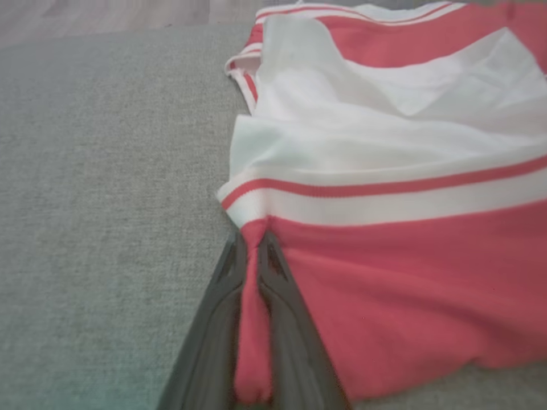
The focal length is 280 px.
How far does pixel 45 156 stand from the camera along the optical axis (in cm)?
11.9

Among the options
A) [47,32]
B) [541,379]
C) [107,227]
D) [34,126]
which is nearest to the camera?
[541,379]

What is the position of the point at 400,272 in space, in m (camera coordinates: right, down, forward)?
(0.039, 0.021, 0.088)

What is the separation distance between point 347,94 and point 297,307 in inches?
3.89

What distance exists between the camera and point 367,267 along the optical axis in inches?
3.48

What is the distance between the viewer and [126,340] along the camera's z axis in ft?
0.247

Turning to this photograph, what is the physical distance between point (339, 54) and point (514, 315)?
0.400 feet

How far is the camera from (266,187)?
0.325 ft

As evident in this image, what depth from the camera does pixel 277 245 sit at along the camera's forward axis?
8.7cm

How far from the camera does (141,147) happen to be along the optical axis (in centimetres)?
12.1

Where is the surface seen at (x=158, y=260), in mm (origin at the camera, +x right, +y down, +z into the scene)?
(-39, 19, 90)

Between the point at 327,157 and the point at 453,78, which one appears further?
the point at 453,78

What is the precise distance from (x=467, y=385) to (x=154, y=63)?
21.1 cm

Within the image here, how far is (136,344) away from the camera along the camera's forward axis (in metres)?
0.075

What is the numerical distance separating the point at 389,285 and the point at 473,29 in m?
0.189

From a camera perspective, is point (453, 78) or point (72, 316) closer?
point (72, 316)

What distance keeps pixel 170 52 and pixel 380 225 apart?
17.4 centimetres

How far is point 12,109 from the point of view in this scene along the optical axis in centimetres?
14.5

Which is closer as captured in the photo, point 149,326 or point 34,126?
point 149,326

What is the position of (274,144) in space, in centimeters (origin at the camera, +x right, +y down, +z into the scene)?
(0.0, -2.2, 10.4)

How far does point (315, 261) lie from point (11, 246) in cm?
10.9

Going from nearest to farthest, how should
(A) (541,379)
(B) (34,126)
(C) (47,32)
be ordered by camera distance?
(A) (541,379), (B) (34,126), (C) (47,32)

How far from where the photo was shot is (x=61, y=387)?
0.068 m
